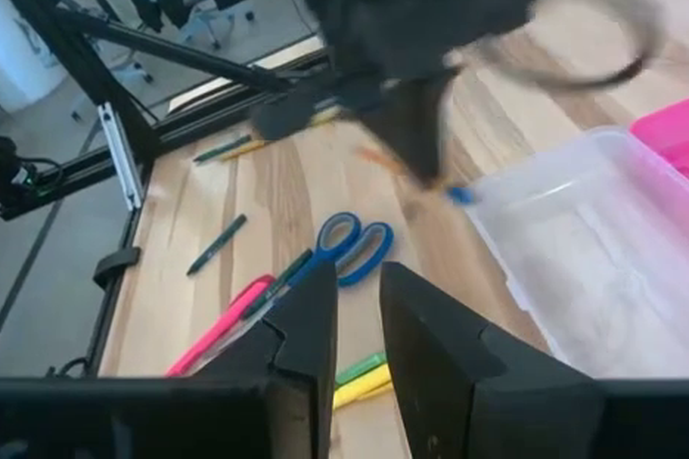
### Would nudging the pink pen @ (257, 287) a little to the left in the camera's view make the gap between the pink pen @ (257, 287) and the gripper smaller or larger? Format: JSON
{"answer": "larger"}

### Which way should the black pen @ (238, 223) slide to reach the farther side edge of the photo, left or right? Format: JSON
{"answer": "right"}

